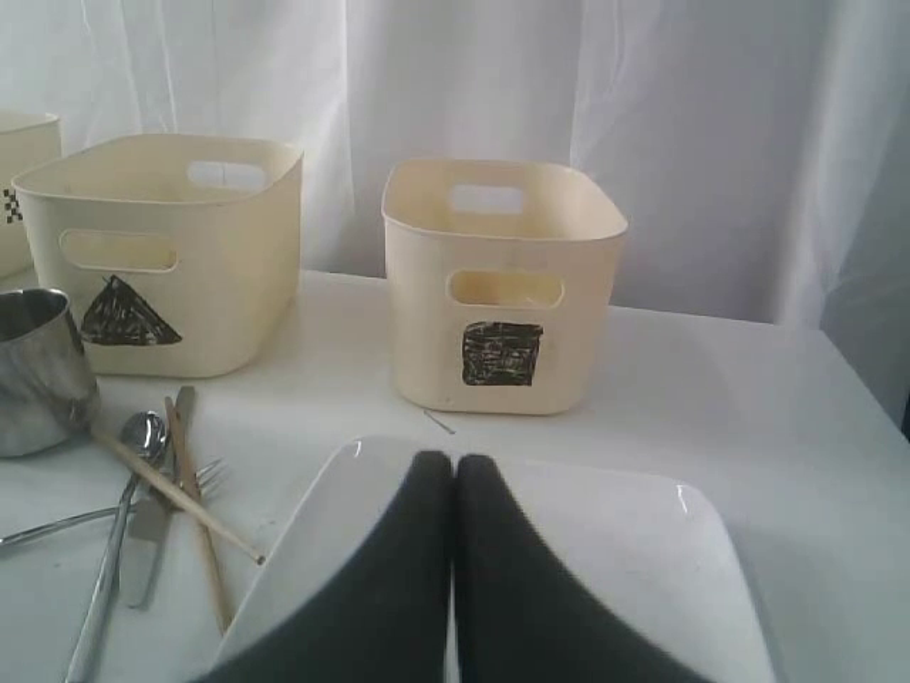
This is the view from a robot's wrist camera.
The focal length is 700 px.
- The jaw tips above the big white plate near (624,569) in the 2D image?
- Yes.
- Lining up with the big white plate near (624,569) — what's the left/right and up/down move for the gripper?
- 10 centimetres to the right, 20 centimetres down.
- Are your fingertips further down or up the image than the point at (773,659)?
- Up.
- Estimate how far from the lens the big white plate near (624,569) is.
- 40 centimetres.
